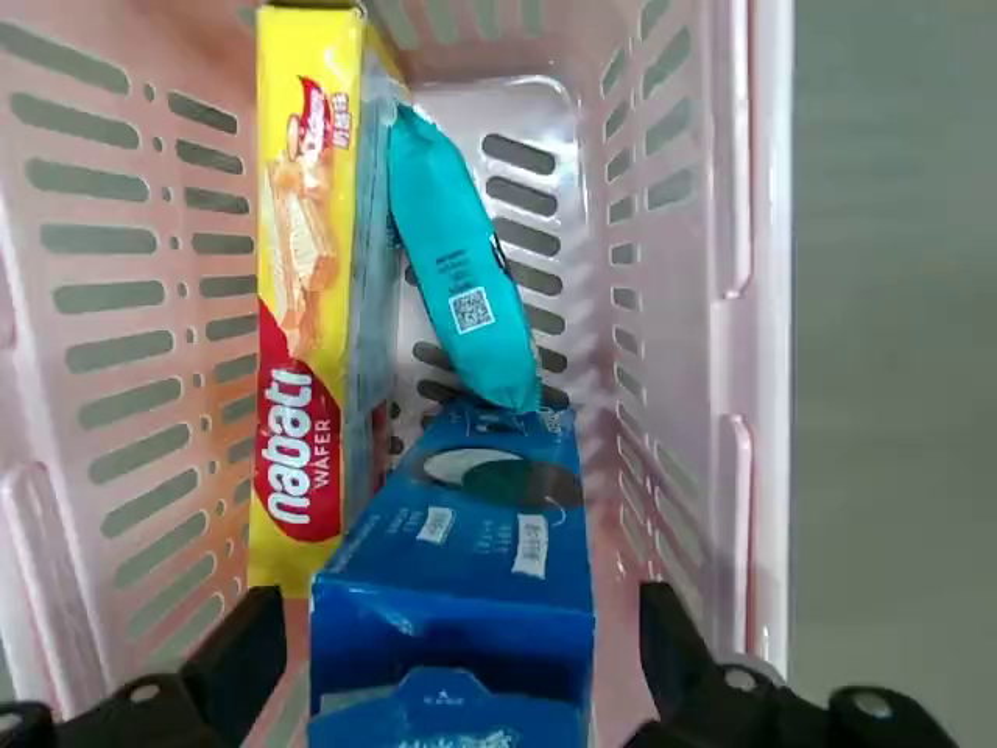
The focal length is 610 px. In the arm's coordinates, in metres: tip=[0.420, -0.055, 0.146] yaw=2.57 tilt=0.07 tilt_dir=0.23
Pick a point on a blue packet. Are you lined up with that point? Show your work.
Blue packet: pixel (458, 575)
Where the gripper would land: (467, 587)
Offset right in the picture: about 0.001 m
Offset up in the picture: about 0.017 m
Picture right, in the arm's axes = (cos(yaw), sin(yaw)) = (cos(2.57), sin(2.57)) = (-0.841, 0.541)
Picture up, in the arm's axes = (-sin(yaw), cos(yaw)) = (-0.541, -0.841)
Move = offset right * picture right + offset up * picture up = 0.001 * (-0.841, 0.541) + 0.017 * (-0.541, -0.841) = (-0.010, -0.014) m
Target = tip + move = (0.420, -0.055) + (-0.010, -0.014) = (0.410, -0.069) m
Distance to move = sqrt((-0.010)^2 + (-0.014)^2) = 0.017 m
Lined up (within 0.02 m)? 0.017 < 0.02, so yes
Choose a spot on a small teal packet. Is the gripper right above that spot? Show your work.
Small teal packet: pixel (458, 295)
Where the gripper would land: (467, 587)
Offset right in the picture: about -0.013 m
Offset up in the picture: about 0.071 m
Picture right, in the arm's axes = (cos(yaw), sin(yaw)) = (cos(2.57), sin(2.57)) = (-0.841, 0.541)
Picture up, in the arm's axes = (-sin(yaw), cos(yaw)) = (-0.541, -0.841)
Move = offset right * picture right + offset up * picture up = -0.013 * (-0.841, 0.541) + 0.071 * (-0.541, -0.841) = (-0.027, -0.067) m
Target = tip + move = (0.420, -0.055) + (-0.027, -0.067) = (0.393, -0.122) m
Distance to move = sqrt((-0.027)^2 + (-0.067)^2) = 0.072 m
Lined up (within 0.02 m)? 0.072 >= 0.02, so no
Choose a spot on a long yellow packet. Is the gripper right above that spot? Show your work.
Long yellow packet: pixel (306, 282)
Where the gripper would land: (467, 587)
Offset right in the picture: about -0.055 m
Offset up in the picture: about 0.078 m
Picture right, in the arm's axes = (cos(yaw), sin(yaw)) = (cos(2.57), sin(2.57)) = (-0.841, 0.541)
Picture up, in the arm's axes = (-sin(yaw), cos(yaw)) = (-0.541, -0.841)
Move = offset right * picture right + offset up * picture up = -0.055 * (-0.841, 0.541) + 0.078 * (-0.541, -0.841) = (0.004, -0.095) m
Target = tip + move = (0.420, -0.055) + (0.004, -0.095) = (0.424, -0.150) m
Distance to move = sqrt(0.004^2 + (-0.095)^2) = 0.095 m
Lined up (within 0.02 m)? 0.095 >= 0.02, so no
